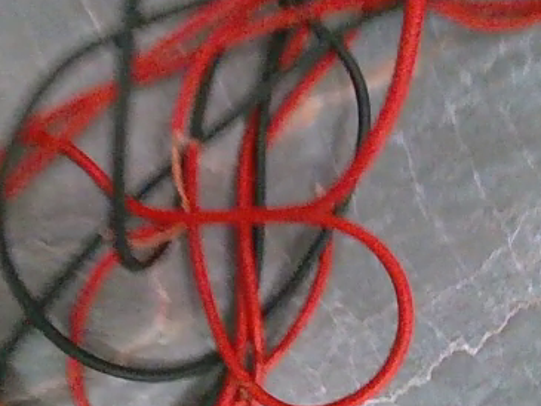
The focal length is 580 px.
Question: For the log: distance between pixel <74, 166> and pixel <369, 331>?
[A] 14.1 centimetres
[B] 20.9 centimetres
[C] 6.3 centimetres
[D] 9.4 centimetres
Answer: D

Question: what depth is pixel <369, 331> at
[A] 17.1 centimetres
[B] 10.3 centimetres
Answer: A

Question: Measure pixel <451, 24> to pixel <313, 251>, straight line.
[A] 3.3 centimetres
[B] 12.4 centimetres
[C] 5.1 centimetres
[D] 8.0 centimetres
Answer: D

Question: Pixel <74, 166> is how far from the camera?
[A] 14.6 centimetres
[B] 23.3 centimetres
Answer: A

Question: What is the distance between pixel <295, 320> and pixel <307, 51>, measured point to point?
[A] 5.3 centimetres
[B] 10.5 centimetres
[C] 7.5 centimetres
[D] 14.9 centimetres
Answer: C

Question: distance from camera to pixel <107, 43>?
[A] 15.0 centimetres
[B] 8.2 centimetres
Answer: A

